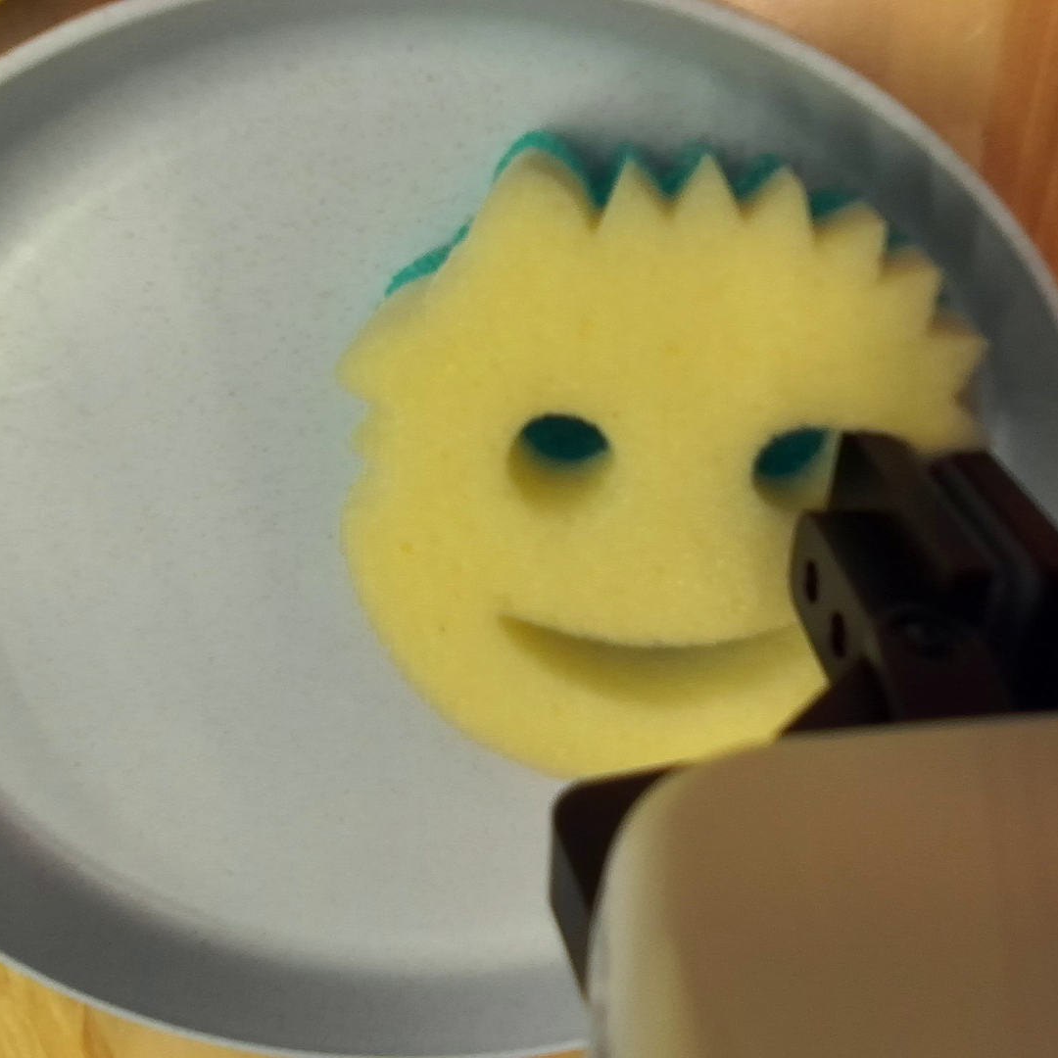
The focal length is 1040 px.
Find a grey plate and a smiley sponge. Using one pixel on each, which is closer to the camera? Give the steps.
Grey plate: at (111, 736), depth ≈ 22.7 cm
Smiley sponge: at (613, 365), depth ≈ 14.3 cm
Compare the depths: 14.3 < 22.7
Closer to the camera: smiley sponge
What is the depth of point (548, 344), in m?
0.142
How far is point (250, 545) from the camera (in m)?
0.203
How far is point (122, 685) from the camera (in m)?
0.220
